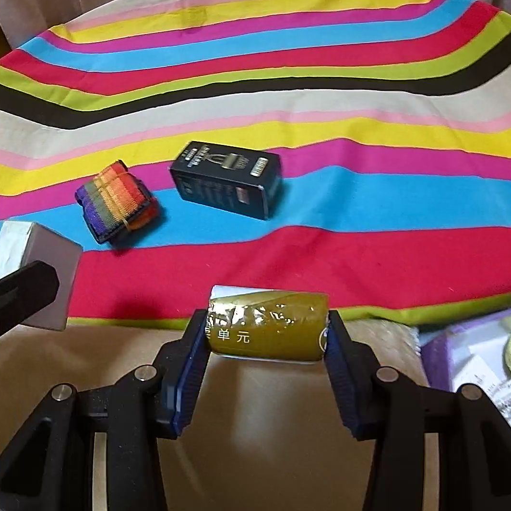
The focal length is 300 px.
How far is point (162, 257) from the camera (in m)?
0.224
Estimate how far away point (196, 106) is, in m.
0.348
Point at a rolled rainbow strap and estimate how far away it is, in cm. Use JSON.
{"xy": [118, 198], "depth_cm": 22.2}
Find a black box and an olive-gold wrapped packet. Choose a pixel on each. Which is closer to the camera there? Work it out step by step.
Black box: pixel (229, 184), depth ≈ 21.3 cm
Olive-gold wrapped packet: pixel (267, 326), depth ≈ 10.2 cm
Depths: 10.2 < 21.3
Answer: olive-gold wrapped packet
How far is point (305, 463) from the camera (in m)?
0.132
